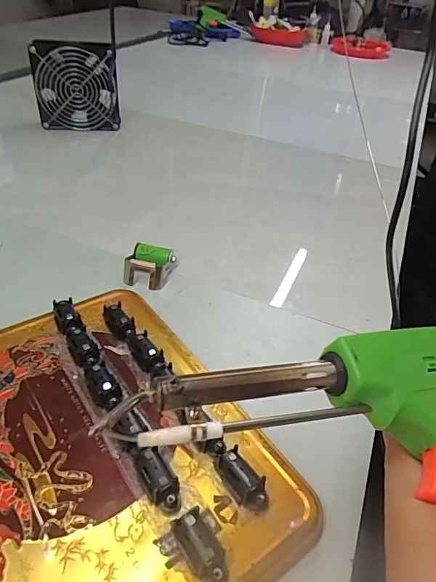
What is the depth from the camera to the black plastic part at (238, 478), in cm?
23.8
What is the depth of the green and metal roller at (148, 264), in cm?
40.8
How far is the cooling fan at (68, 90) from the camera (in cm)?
66.1
